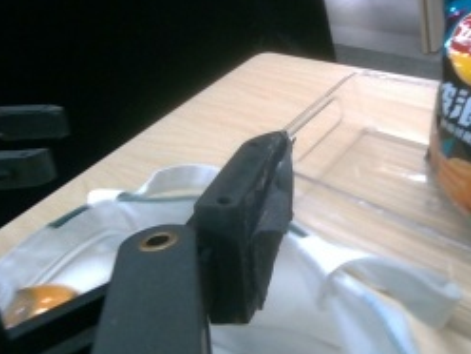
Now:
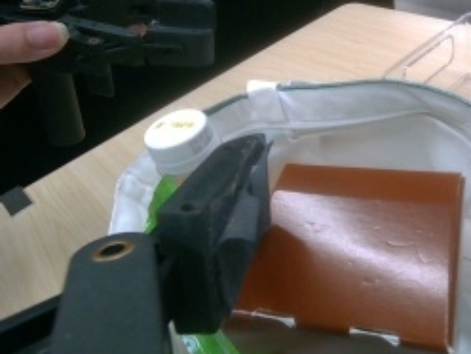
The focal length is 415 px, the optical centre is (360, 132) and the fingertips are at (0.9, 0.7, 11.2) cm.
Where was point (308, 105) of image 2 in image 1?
[149, 216]
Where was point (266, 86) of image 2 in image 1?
[108, 197]
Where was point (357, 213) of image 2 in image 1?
out of view
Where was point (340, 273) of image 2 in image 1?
out of view
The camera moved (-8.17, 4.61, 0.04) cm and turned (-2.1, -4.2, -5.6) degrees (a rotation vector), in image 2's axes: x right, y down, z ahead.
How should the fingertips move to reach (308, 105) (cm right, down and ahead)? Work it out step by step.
Same point in image 1: (149, 216)
Lens distortion: small
With the camera's turn undone = (149, 216) rotated by (2.1, 4.2, 5.6) degrees = (181, 179)
Parallax in x = 181 - 308 = -127 px
Pixels from centre = 181 - 360 = -179 px
Depth = (focal length * move right - pixels from centre * move ahead) / parallax = (415 * (-8.17) - (-179) * 0.04) / (-127) = (-3390.55 - (-7.16)) / (-127) = -3383.39 / (-127) = 26.6 cm
Right of the camera = (x - centre x) * depth / focal length = (308 - 360) * 26.6 / 415 = -3.3 cm
Down from the camera = (y - centre y) * depth / focal length = (105 - 132) * 26.6 / 415 = -1.7 cm
Offset = (right, down, depth) - fingertips = (-3.3, -1.7, 26.6) - (0.9, 0.7, 11.2) = (-4.2, -2.4, 15.4) cm
Would the fingertips close on that exact spot? no
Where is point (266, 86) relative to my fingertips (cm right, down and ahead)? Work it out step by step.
Same point in image 1: (108, 197)
Lens distortion: small
With the camera's turn undone = (108, 197) rotated by (2.1, 4.2, 5.6) degrees = (145, 157)
Parallax in x = 145 - 266 = -121 px
Pixels from centre = 145 - 360 = -215 px
Depth = (focal length * move right - pixels from centre * move ahead) / parallax = (415 * (-8.17) - (-215) * 0.04) / (-121) = (-3390.55 - (-8.6)) / (-121) = -3381.95 / (-121) = 27.9 cm
Right of the camera = (x - centre x) * depth / focal length = (266 - 360) * 27.9 / 415 = -6.3 cm
Down from the camera = (y - centre y) * depth / focal length = (86 - 132) * 27.9 / 415 = -3.1 cm
Offset = (right, down, depth) - fingertips = (-6.3, -3.1, 27.9) - (0.9, 0.7, 11.2) = (-7.2, -3.8, 16.7) cm
Would the fingertips close on that exact spot? no
